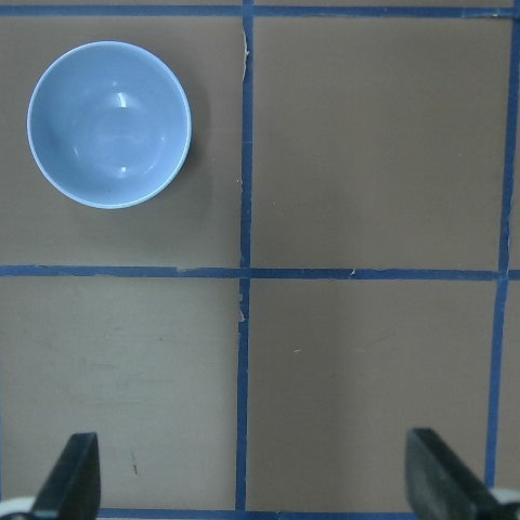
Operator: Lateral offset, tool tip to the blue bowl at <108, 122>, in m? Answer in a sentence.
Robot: Centering the tool tip on the blue bowl at <108, 122> calls for a sideways translation of 0.106 m left.
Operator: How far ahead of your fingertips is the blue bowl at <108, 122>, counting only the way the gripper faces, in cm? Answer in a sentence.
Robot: Projected onto the approach axis, the distance from the fingertips to the blue bowl at <108, 122> comes to 31.3 cm.
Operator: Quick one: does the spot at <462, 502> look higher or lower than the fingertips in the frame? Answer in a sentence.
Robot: In the frame, the spot at <462, 502> appears lower than the fingertips.
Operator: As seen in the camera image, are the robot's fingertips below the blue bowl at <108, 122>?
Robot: Yes.
